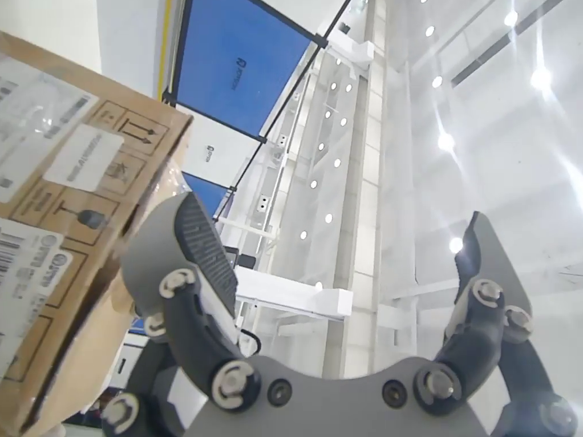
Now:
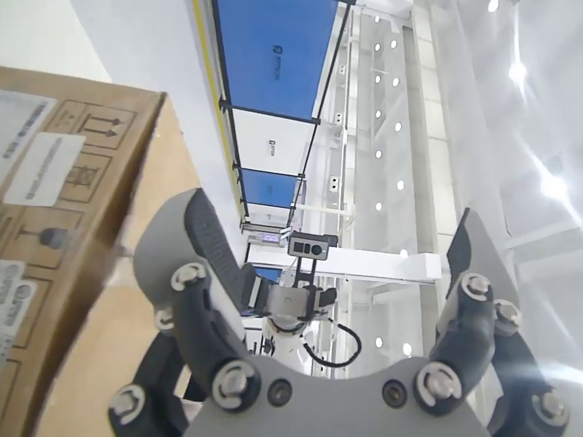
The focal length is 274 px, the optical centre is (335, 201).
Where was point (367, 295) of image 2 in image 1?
[272, 325]
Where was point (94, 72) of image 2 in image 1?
[91, 57]
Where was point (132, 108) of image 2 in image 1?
[165, 123]
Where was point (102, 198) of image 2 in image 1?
[136, 194]
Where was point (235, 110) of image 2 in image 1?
[179, 107]
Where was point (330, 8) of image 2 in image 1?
[301, 42]
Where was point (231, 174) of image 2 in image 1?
hidden
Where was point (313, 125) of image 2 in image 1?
[258, 143]
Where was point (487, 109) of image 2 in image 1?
[415, 167]
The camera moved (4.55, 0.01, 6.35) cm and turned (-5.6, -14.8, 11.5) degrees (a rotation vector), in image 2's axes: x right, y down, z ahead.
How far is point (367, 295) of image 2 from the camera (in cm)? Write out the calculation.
In image 1: (272, 325)
Lens distortion: small
Corrected for the turn = (272, 325) rotated by (5.6, 14.8, -11.5) degrees = (366, 295)
Parallax in x = 366 − 367 = -1 px, too small to triangulate
Depth ≈ 631.9 cm
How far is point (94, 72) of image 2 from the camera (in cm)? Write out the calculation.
In image 1: (91, 57)
Lens distortion: too large to triangulate
Depth ≈ 32.1 cm
